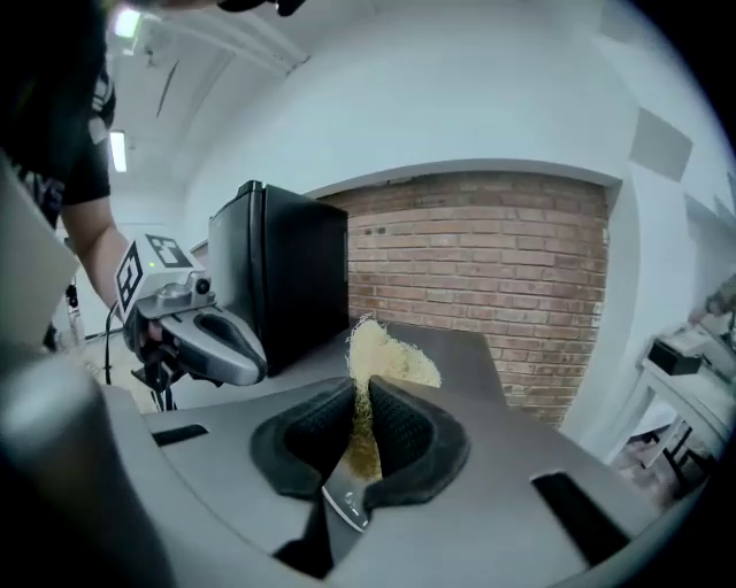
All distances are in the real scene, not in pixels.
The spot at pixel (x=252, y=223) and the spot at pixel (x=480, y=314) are 84.5 cm apart.
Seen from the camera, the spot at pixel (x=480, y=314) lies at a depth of 65.4 cm.
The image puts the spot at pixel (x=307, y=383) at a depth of 39.4 cm.
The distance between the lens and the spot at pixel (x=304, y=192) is 82.3 cm.
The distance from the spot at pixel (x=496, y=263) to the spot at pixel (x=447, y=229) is 24.6 cm.
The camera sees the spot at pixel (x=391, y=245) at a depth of 79.7 cm.
